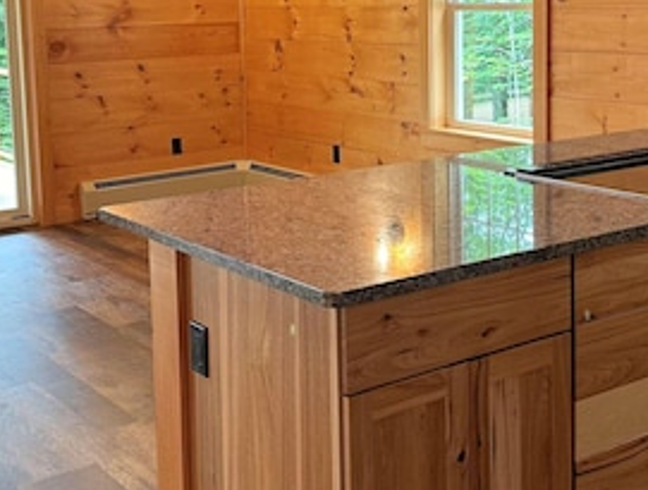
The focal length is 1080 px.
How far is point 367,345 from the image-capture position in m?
1.93

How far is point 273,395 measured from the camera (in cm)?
208

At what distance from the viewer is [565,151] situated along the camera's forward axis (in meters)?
3.27

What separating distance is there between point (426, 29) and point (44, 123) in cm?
233

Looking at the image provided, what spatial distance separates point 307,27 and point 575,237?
451 cm

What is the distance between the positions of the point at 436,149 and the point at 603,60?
4.15ft

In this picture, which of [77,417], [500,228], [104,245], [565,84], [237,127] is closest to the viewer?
[500,228]

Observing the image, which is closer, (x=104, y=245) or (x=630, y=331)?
(x=630, y=331)

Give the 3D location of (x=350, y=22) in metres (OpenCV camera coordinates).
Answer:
(0.15, -1.29, 6.14)

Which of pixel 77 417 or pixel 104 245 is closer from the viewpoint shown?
pixel 77 417

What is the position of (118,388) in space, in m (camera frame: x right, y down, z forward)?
(-0.72, 0.49, 3.87)

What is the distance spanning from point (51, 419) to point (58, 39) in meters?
3.26

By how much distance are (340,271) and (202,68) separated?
5155 millimetres

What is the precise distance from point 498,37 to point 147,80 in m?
2.38

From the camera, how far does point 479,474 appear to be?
216cm

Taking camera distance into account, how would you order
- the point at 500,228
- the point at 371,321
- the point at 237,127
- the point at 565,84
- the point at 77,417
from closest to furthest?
the point at 371,321
the point at 500,228
the point at 77,417
the point at 565,84
the point at 237,127

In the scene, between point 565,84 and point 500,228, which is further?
point 565,84

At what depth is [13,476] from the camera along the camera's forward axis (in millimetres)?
3244

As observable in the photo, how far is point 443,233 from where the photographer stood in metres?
2.24

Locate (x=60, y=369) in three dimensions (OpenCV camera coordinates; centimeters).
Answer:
(-97, 45, 407)

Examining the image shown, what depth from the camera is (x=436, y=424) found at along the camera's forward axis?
2068 mm

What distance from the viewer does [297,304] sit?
1.97m

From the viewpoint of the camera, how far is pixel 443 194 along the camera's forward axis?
2652 millimetres
